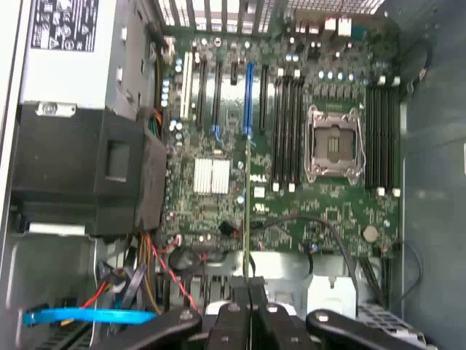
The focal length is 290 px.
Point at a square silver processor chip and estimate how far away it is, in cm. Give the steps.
Location: (333, 153)
Edge pixels: (333, 175), (337, 113)
Apparent span = √((337 - 333)² + (175 - 113)²) = 62 px
Actual span ≈ 8.6 cm
Depth = focal length × actual span / apparent span = 290 × 8.6 / 62 = 40.2 cm
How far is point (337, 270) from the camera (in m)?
0.37
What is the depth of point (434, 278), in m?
0.31
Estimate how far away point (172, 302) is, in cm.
35.7
